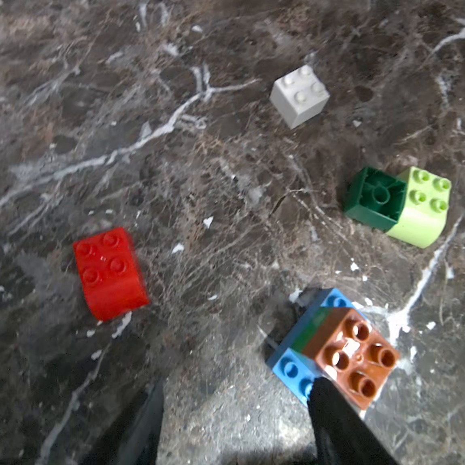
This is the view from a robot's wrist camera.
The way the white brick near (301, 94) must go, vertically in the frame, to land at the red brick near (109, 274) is down.
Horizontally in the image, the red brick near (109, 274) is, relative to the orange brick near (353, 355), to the left.
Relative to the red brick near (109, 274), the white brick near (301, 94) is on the right in the image.
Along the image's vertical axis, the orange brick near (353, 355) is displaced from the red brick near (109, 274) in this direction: down.
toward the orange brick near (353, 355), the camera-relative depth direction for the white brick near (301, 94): closer
